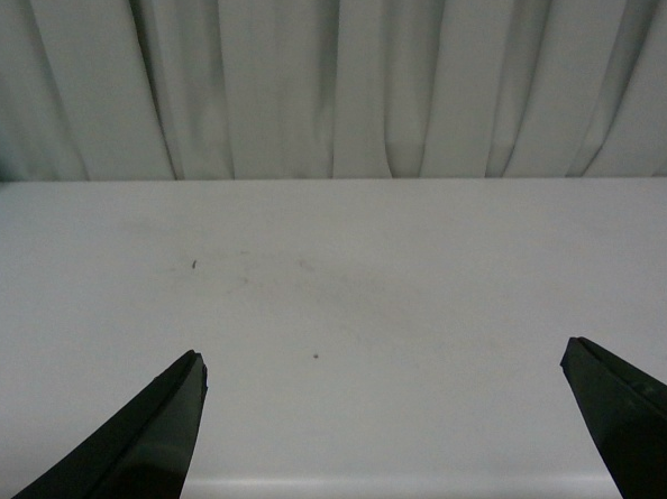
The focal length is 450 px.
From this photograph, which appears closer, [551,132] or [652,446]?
[652,446]

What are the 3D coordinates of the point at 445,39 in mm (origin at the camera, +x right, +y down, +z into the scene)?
(140, -263, 559)

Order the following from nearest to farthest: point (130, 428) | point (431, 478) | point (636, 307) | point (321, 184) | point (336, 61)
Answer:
point (130, 428), point (431, 478), point (636, 307), point (336, 61), point (321, 184)

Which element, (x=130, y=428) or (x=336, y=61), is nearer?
(x=130, y=428)

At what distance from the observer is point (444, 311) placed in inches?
17.76

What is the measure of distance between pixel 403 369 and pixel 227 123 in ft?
1.367

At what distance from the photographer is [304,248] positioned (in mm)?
555

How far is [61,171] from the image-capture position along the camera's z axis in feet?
2.155

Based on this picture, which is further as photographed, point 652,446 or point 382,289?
point 382,289

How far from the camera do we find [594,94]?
1.982 ft

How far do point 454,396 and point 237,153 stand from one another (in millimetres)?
440

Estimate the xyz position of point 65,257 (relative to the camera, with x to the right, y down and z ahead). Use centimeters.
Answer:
(-32.7, 1.0, 53.9)

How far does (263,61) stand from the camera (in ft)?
1.863

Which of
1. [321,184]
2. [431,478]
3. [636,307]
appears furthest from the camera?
[321,184]

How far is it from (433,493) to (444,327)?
16.1cm

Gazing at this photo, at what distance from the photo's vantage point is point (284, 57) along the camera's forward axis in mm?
569

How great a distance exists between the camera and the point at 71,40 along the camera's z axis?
1.785ft

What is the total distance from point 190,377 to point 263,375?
29.9cm

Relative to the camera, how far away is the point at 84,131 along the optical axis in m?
0.609

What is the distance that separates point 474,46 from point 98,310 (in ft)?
1.772

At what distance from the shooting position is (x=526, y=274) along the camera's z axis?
1.678 ft

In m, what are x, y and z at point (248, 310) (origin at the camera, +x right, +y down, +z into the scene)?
(-0.086, 0.061, 0.452)

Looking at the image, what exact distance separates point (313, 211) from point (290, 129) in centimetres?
11.7
